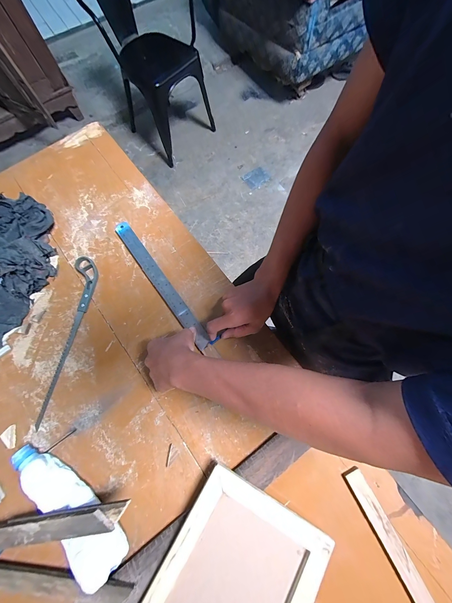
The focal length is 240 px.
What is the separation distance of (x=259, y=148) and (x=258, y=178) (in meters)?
0.256

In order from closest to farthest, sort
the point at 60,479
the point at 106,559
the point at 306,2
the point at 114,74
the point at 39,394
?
the point at 106,559, the point at 60,479, the point at 39,394, the point at 306,2, the point at 114,74

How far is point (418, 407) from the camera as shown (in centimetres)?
16.1

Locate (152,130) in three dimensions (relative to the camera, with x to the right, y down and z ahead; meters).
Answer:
(-0.493, -1.149, 1.605)

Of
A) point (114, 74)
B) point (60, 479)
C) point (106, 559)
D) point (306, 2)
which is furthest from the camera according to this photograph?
point (114, 74)

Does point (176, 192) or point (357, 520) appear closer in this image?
point (357, 520)

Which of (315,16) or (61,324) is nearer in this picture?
(61,324)

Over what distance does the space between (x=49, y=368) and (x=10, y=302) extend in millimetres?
147

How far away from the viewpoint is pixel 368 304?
0.762 ft

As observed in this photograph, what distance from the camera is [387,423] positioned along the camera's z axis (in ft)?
0.564

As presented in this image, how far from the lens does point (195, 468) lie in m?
0.406

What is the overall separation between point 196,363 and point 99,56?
99.70 inches

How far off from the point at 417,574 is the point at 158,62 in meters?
1.991

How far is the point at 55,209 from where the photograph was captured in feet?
1.769

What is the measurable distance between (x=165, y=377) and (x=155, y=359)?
0.044 m

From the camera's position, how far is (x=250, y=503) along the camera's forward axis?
1.212ft

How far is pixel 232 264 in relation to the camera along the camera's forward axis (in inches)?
54.03

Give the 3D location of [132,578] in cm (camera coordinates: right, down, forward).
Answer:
(-13.8, 40.6, 35.0)

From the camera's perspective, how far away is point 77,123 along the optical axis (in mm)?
1636

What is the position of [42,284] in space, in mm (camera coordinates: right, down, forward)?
(-374, -34, 486)

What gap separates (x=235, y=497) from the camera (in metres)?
0.369

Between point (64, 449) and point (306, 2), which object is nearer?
point (64, 449)

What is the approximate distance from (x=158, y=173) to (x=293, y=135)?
0.938 metres
